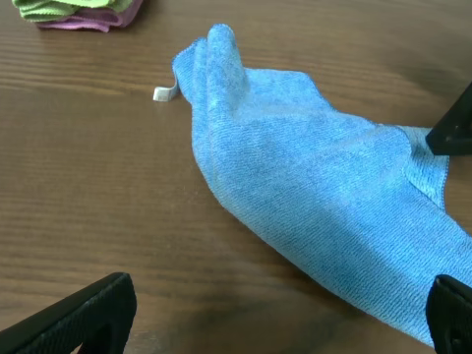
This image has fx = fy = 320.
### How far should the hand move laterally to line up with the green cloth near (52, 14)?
Left: 22.4 cm.

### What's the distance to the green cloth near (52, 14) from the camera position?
31.2 cm.

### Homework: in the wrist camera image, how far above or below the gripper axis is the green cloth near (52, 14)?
Up: 8.0 cm.

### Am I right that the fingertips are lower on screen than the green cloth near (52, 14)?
Yes.

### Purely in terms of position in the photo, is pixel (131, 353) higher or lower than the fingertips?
Lower.

